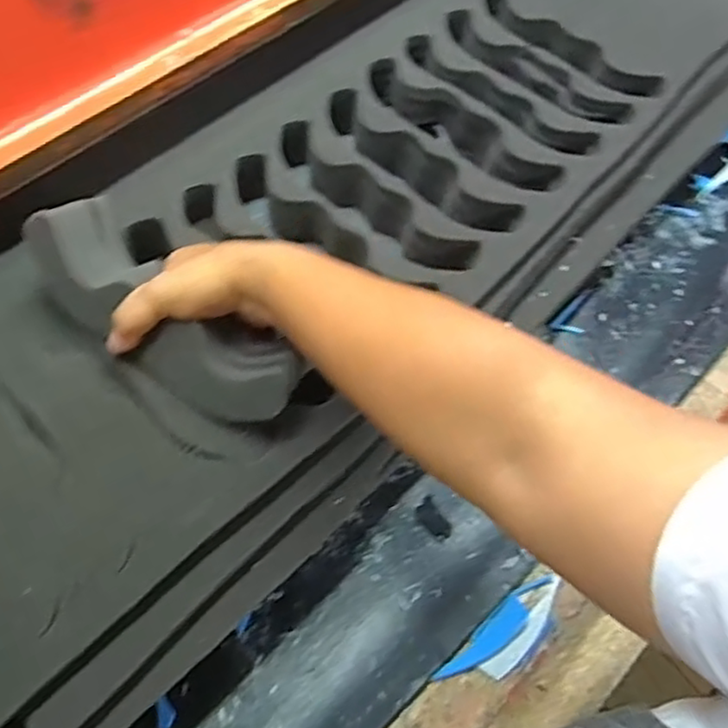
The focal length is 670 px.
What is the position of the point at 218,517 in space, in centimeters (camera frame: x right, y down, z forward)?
(-9.5, 10.1, 44.0)

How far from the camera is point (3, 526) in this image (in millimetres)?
427

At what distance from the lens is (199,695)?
47.1 cm

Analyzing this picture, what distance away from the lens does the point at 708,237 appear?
2.260ft

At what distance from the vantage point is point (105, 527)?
431 mm

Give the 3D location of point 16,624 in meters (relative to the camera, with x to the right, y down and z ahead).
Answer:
(-0.209, 0.157, 0.404)

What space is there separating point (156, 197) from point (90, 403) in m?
0.19

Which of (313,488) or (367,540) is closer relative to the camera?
(313,488)

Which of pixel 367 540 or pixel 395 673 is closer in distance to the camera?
pixel 395 673

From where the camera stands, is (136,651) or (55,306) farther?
(55,306)

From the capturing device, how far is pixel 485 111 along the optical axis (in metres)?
0.61

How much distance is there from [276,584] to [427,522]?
12.5 centimetres

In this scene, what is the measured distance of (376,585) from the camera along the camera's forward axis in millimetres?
510

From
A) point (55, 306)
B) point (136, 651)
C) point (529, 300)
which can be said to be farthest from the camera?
point (529, 300)

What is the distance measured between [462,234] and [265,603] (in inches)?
12.92

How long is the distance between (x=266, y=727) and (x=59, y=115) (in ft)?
1.51

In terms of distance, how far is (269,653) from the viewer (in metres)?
0.48

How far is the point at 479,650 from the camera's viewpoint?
0.48 meters

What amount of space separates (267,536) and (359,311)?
0.622ft

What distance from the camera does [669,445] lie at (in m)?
0.27

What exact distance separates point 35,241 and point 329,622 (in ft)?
1.12

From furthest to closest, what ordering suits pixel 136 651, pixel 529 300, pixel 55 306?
pixel 529 300, pixel 55 306, pixel 136 651

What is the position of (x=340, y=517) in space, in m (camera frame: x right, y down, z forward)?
(-0.018, 0.121, 0.531)
